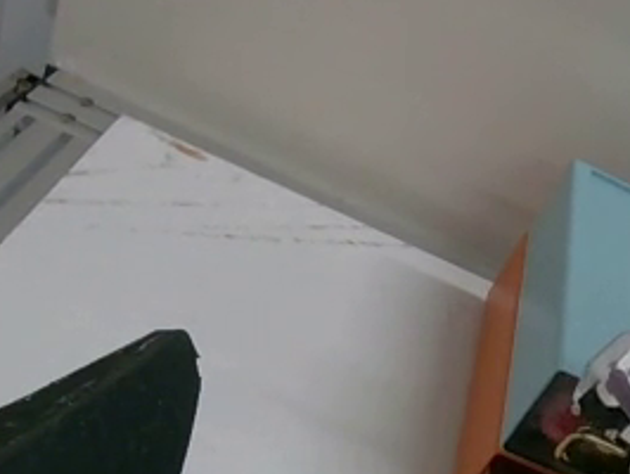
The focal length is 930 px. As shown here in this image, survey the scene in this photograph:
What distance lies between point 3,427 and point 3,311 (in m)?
0.488

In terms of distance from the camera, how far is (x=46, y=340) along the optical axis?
568 mm

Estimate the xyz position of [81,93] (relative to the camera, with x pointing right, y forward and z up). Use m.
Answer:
(-0.182, 0.783, 0.114)

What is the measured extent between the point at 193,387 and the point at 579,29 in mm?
569

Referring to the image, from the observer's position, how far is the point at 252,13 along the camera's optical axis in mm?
722

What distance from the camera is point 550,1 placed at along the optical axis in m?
0.649

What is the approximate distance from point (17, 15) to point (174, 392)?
2.360ft

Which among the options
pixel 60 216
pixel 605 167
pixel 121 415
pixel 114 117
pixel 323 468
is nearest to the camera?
pixel 121 415

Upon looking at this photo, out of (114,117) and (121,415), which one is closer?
(121,415)

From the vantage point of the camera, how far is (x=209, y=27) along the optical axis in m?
0.739

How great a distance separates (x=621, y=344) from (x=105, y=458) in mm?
337

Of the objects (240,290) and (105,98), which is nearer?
(240,290)

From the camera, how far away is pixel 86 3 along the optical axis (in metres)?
0.758

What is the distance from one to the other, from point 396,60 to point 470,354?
9.04 inches

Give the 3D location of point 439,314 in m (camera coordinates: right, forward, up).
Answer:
(0.095, 0.704, -0.059)

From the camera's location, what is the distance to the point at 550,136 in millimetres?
707

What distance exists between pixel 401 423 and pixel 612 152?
273 mm

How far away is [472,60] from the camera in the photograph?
69.2cm

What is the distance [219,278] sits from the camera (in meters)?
0.652

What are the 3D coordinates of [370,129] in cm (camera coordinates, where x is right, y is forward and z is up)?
(4.6, 74.9, 8.6)

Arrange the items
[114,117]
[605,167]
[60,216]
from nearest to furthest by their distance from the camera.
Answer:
[60,216] → [605,167] → [114,117]

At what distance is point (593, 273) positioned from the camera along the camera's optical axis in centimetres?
54.6

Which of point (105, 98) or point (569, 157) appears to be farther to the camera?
point (105, 98)
